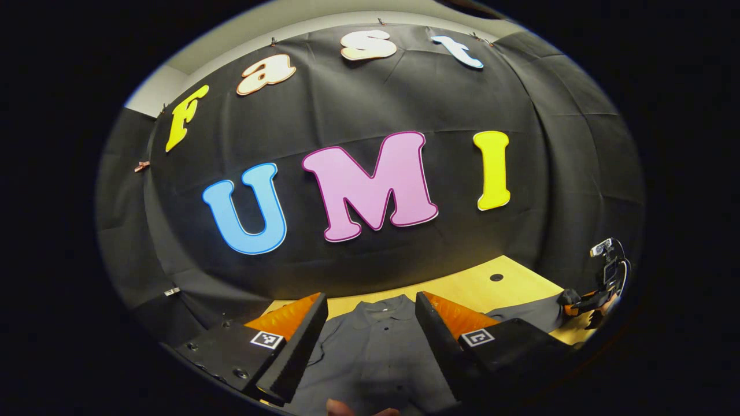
Seen from the camera, of the surface at (318, 135) and the surface at (496, 214) the further one is the surface at (496, 214).
The surface at (292, 229) sits 546 millimeters from the camera.
Along the viewing axis, the surface at (343, 246) lies beyond the surface at (373, 159) by 75 millimeters.
Measured from the camera, the surface at (317, 277) is 623 millimeters away.
A string stretched from the surface at (496, 214) to the surface at (317, 277) would measure 712 millimeters.
A straight line from the surface at (318, 135) to the surface at (373, 159) would be 183 millimeters long.
